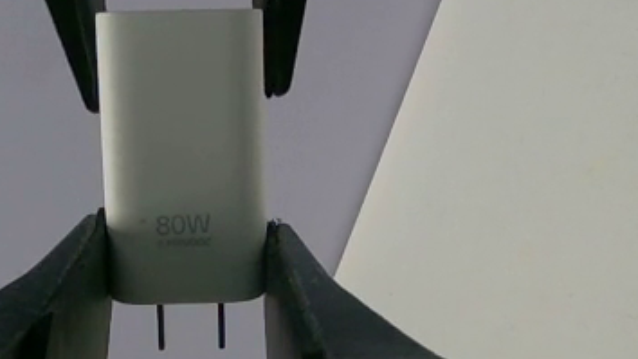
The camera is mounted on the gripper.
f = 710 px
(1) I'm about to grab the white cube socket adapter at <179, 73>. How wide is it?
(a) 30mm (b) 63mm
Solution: a
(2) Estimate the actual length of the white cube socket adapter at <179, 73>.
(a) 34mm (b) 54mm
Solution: b
